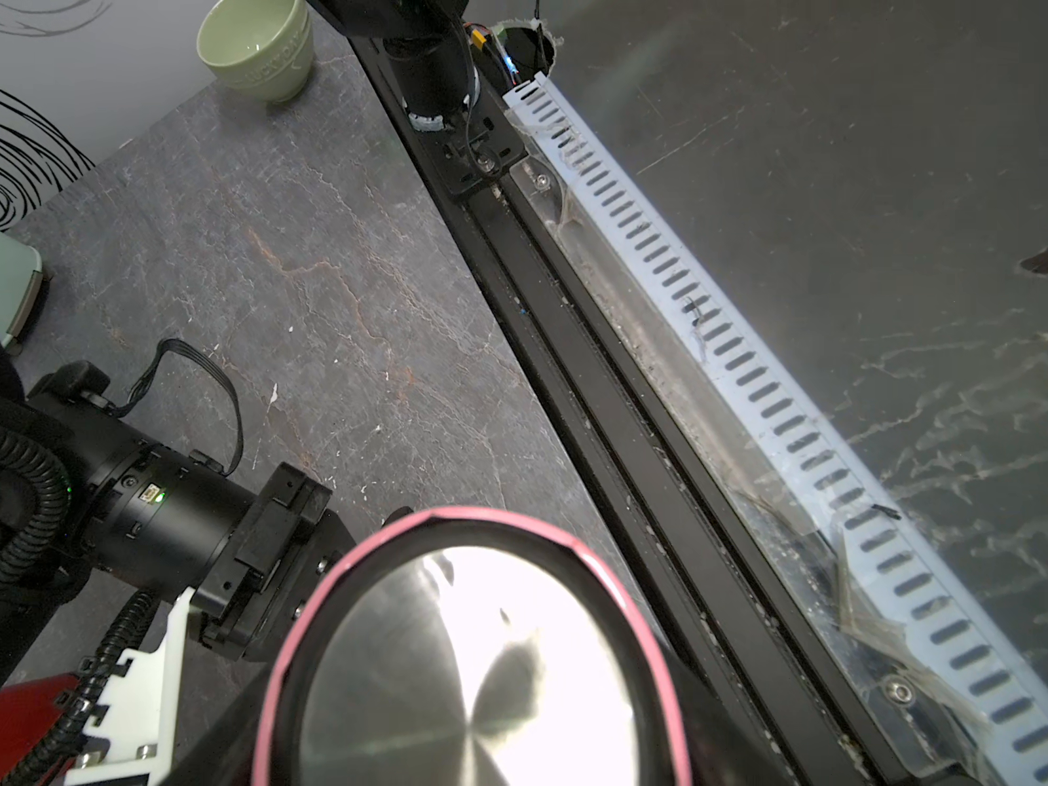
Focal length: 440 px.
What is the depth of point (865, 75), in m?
0.304
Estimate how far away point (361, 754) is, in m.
0.065
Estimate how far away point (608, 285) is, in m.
0.312
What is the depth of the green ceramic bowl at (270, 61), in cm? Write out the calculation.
Real size ≈ 11.5 cm
Edges: (197, 51), (313, 51)
Apparent size = 313 − 197 = 116 px
Distance = focal length × real size ÷ apparent size = 440 × 11.5 ÷ 116 = 43.6 cm
